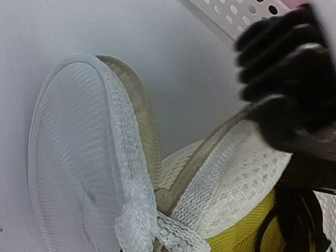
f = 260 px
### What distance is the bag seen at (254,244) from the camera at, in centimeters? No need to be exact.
Around 17 cm.

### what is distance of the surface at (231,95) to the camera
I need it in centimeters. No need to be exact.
Around 23 cm.

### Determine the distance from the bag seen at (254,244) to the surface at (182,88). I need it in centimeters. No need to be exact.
Around 14 cm.

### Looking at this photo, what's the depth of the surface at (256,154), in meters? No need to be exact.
Around 0.10 m.

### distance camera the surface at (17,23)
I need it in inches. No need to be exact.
Around 9 in.

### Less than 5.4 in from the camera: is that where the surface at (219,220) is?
Yes.

